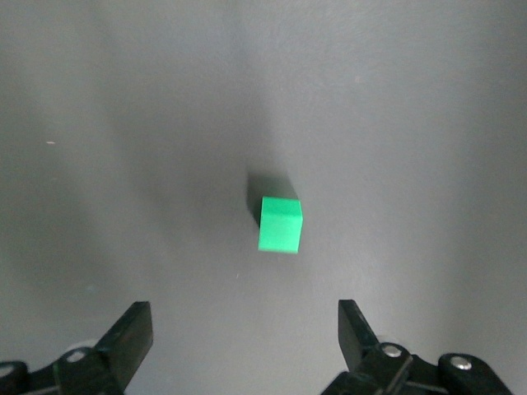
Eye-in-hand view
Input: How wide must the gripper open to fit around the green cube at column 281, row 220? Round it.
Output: Looks like 3 cm.
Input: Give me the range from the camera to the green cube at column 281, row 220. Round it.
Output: 27 cm, roughly.
